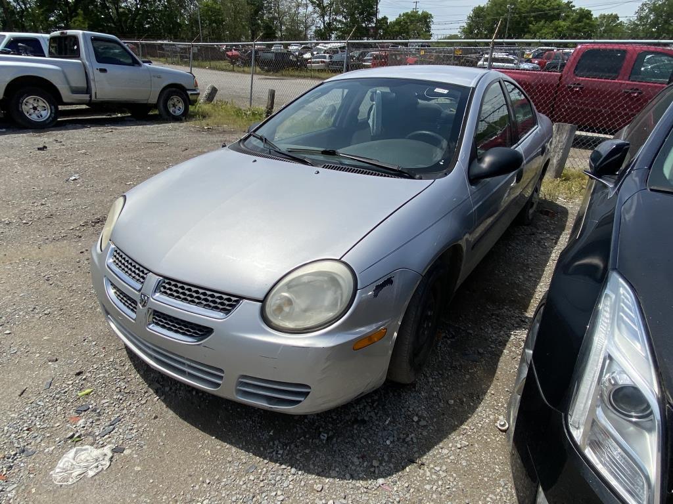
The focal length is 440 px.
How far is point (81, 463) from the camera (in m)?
1.902
